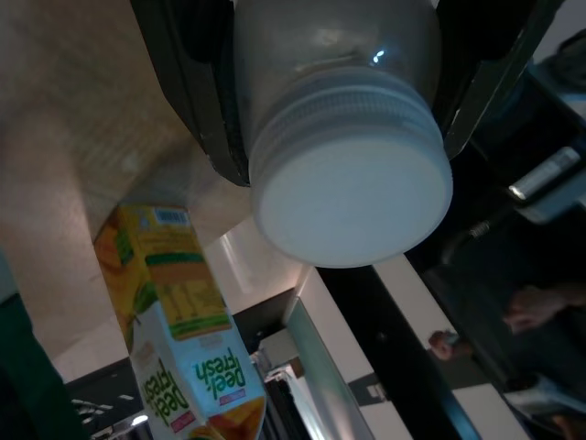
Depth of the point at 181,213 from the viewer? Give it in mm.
I'd estimate 358 millimetres.
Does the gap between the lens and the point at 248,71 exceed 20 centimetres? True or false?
False
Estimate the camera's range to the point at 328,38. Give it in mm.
63 millimetres.
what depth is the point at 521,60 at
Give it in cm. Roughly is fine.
It's about 6 centimetres away.
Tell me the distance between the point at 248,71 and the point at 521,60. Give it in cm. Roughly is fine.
Around 5 centimetres.
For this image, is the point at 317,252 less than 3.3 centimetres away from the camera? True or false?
False
